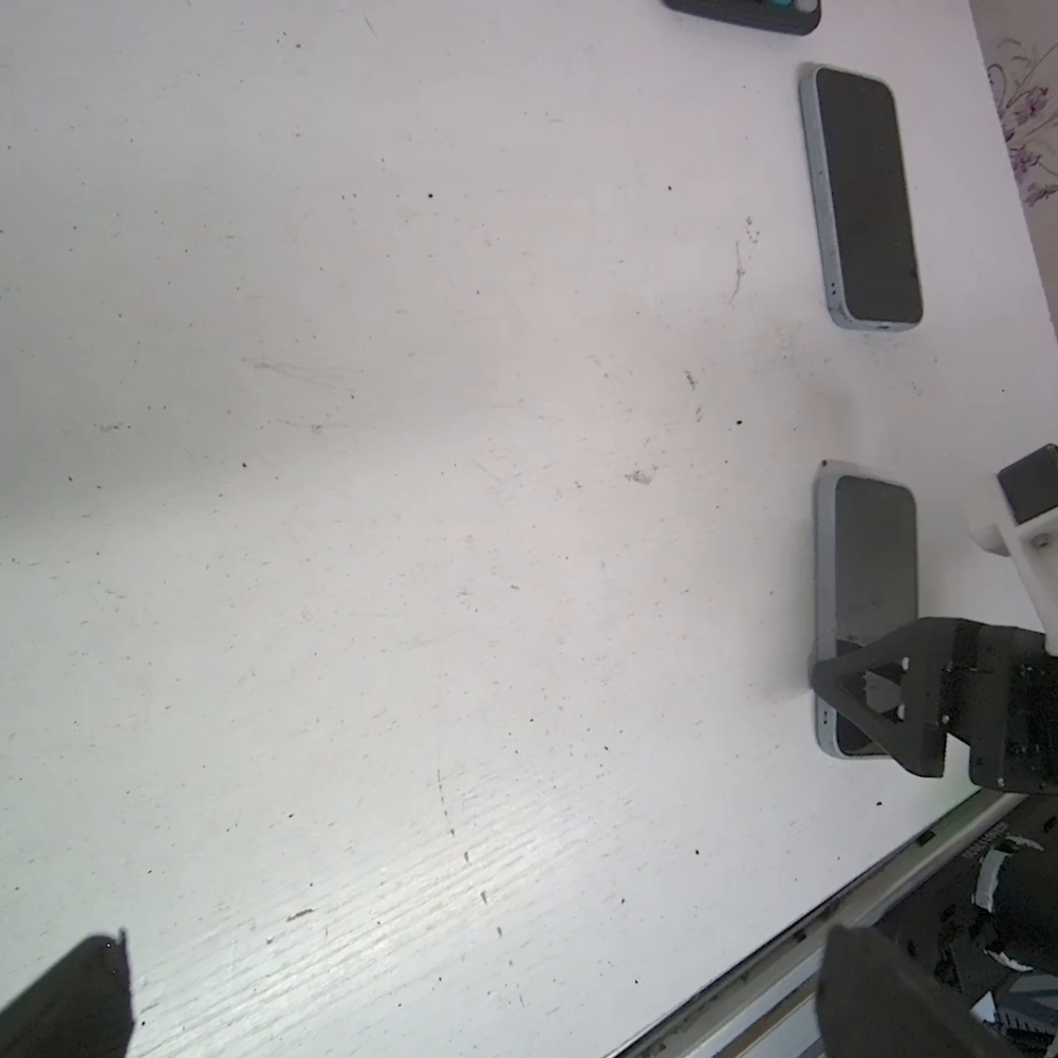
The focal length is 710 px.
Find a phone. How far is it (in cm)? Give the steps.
Pixel: (850, 107)
Endpoints: (844, 71), (878, 329)
Size in the image = sqrt((878 - 844)**2 + (329 - 71)**2) = 260 px
Real size ~ 15.2 cm
Depth = focal length * real size / size in the image = 710 * 15.2 / 260 = 41.5 cm
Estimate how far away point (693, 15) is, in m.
0.401
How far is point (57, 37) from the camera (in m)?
0.269
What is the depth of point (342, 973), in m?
0.280
